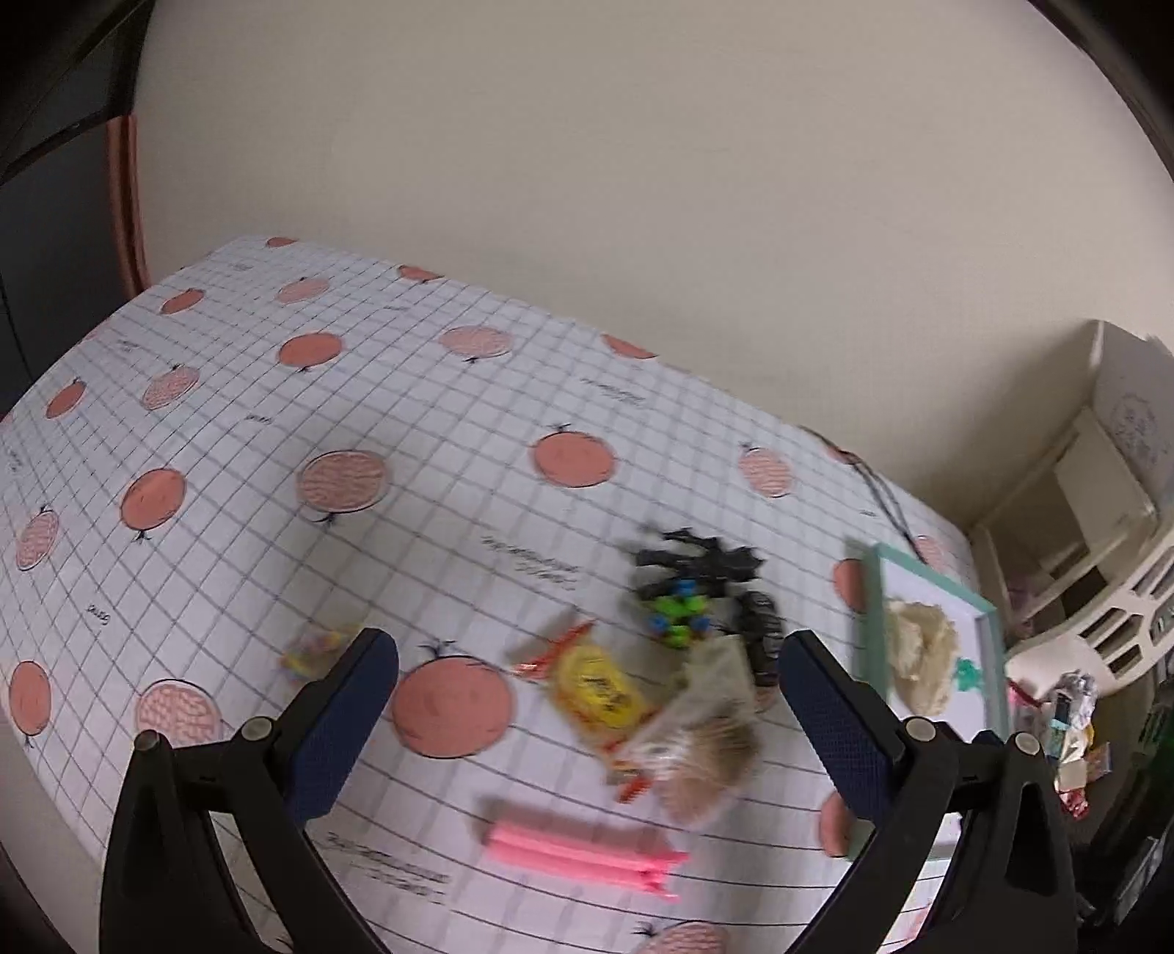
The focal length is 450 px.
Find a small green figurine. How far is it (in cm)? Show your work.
Position in the image: (679, 617)
Edge pixels: (655, 633), (705, 596)
Size in the image = √((705 - 655)² + (633 - 596)²) = 62 px
Actual size ≈ 3.8 cm
Depth = focal length · actual size / size in the image = 450 · 3.8 / 62 = 27.6 cm
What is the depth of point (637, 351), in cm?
49.6
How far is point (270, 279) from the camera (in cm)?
43.3
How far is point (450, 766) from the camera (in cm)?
20.6
